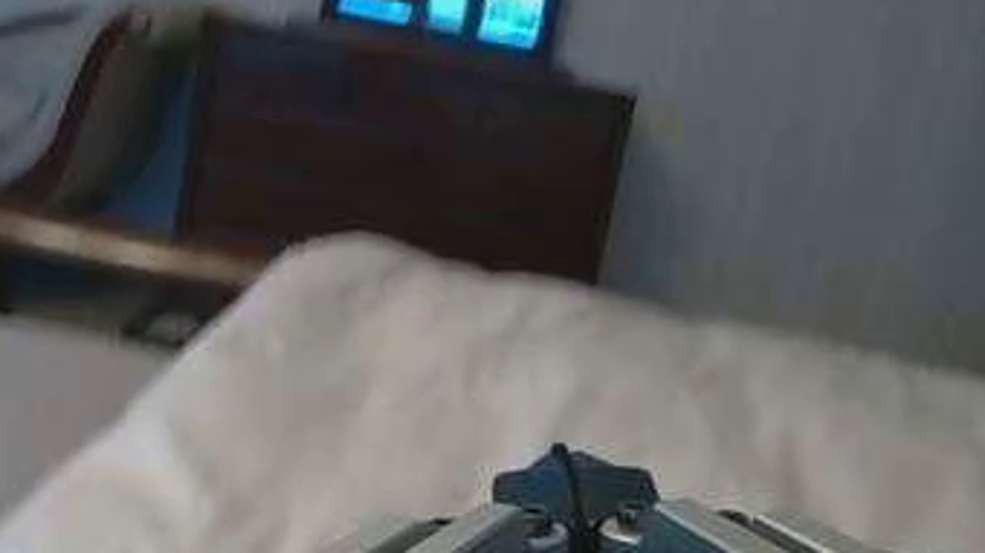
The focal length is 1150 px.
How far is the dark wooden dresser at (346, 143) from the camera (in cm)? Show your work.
Actual span ≈ 113.0 cm
Edges: (191, 127), (618, 173)
Span in the image = sqrt((618 - 191)^2 + (173 - 127)^2) = 429 px
Depth = focal length * actual span / span in the image = 1150 * 113.0 / 429 = 302.9 cm
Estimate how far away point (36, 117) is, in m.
2.826
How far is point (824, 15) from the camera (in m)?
3.475
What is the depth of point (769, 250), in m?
3.582
